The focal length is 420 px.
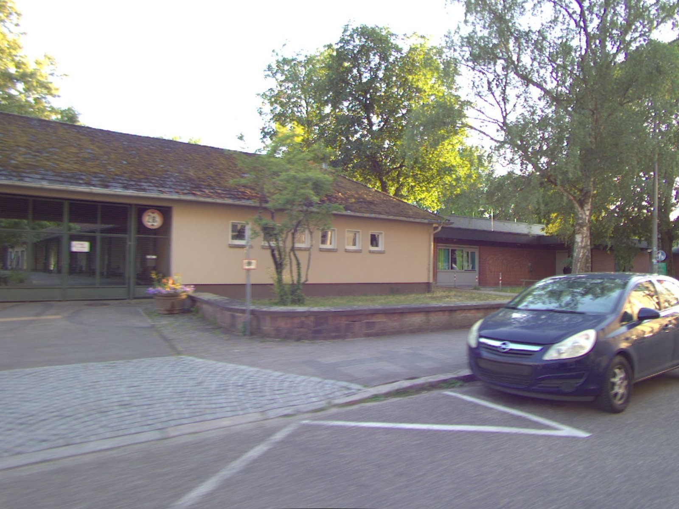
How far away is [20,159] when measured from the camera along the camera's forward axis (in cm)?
1180

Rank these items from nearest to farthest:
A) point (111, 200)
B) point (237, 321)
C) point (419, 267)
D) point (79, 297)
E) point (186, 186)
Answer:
point (237, 321)
point (79, 297)
point (186, 186)
point (111, 200)
point (419, 267)

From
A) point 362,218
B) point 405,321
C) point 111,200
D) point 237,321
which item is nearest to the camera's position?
point 237,321

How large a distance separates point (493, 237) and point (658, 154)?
18.2 metres

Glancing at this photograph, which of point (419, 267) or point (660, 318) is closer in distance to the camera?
point (660, 318)

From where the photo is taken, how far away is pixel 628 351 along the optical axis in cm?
471

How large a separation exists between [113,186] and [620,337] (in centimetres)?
1247

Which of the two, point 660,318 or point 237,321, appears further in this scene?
point 237,321

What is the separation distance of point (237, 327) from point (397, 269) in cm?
1160

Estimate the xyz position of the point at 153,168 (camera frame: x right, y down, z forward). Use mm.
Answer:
(-6410, -2857, 14254)

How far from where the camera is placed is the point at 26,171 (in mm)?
11273

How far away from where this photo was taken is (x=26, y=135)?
1351 cm

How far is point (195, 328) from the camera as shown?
8.19 metres

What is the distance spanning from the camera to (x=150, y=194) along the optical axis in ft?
43.1

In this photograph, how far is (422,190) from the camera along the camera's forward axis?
2762 centimetres

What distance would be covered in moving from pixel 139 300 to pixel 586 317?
11511 millimetres

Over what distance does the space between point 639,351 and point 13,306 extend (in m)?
12.6

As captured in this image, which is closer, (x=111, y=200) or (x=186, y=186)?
(x=186, y=186)

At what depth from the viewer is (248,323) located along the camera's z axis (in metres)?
7.94

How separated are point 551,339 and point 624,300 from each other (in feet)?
4.24

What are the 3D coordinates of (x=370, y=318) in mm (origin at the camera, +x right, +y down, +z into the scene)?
(610, 1234, 8324)

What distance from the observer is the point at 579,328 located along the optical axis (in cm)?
453

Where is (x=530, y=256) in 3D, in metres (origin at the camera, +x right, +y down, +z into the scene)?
(15.34, 0.17, 34.11)
